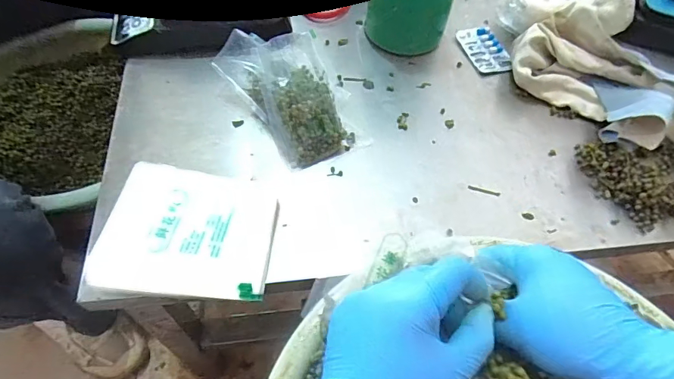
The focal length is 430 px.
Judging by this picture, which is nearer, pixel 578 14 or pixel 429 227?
pixel 429 227

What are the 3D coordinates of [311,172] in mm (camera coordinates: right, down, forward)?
(-27, -18, 451)

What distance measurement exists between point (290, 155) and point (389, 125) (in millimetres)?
123

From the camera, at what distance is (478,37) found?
0.589 metres

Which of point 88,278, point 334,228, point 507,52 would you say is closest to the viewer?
point 88,278

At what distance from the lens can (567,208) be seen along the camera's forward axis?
0.437 metres

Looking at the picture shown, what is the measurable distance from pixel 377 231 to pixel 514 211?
14.2cm

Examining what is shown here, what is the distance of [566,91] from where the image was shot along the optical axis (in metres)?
0.521

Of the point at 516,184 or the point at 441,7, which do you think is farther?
the point at 441,7

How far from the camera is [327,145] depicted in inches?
17.75

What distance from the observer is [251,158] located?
1.491 feet

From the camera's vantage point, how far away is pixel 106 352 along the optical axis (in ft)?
2.298

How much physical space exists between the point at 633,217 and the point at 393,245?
249mm

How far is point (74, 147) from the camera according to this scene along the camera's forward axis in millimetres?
617

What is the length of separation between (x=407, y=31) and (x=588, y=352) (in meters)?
0.414

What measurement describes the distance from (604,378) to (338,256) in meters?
0.218

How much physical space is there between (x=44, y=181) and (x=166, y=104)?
0.810 feet

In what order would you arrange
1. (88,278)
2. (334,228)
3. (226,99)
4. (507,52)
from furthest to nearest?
(507,52) > (226,99) > (334,228) > (88,278)

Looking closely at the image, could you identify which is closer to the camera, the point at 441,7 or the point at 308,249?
the point at 308,249

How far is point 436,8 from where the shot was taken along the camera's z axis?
1.766 feet

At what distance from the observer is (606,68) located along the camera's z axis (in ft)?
1.639

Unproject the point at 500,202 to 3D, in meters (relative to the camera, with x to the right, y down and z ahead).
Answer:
(0.167, 0.013, 0.439)

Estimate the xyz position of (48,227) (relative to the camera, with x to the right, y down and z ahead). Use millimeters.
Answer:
(-339, 45, 507)
